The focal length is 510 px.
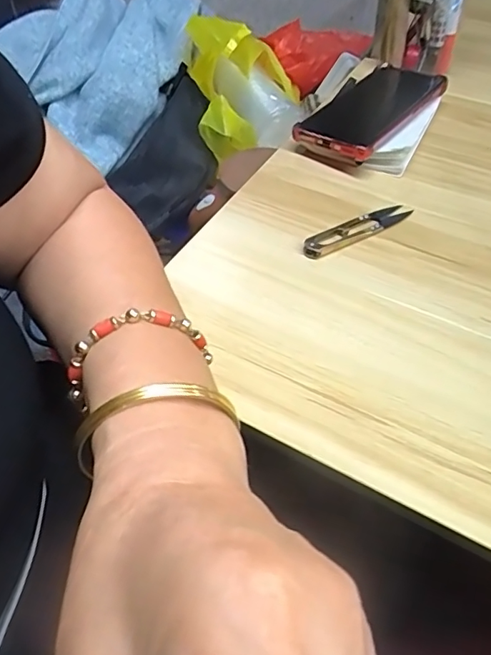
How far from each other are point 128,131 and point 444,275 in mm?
450

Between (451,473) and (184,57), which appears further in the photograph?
(184,57)

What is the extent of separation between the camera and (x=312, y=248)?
395 millimetres

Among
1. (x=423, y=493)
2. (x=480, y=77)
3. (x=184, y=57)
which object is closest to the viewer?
(x=423, y=493)

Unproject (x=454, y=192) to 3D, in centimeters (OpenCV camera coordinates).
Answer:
(18.0, -11.6, 44.0)

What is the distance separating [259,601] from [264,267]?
0.31 meters

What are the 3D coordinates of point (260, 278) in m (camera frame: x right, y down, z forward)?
(0.011, -0.037, 0.382)

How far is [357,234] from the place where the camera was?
40.6 centimetres

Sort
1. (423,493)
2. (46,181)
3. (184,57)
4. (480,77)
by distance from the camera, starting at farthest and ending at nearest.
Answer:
(184,57)
(480,77)
(423,493)
(46,181)

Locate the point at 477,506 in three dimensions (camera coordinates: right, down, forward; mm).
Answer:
(124, 96, 274)

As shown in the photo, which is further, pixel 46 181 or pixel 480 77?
pixel 480 77

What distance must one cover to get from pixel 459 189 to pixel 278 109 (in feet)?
0.84

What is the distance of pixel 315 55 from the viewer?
0.70m

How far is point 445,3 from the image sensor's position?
1.676 ft

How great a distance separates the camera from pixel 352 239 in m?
0.40

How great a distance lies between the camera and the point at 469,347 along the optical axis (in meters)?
0.34

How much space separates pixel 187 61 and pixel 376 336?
0.50 m

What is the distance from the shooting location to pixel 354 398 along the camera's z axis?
1.041 feet

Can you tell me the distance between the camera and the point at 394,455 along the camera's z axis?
295mm

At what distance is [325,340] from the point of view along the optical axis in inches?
13.54

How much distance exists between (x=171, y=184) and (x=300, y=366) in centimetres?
37.4

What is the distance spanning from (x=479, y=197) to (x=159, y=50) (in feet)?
1.46

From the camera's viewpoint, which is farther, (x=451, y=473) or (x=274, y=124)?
(x=274, y=124)
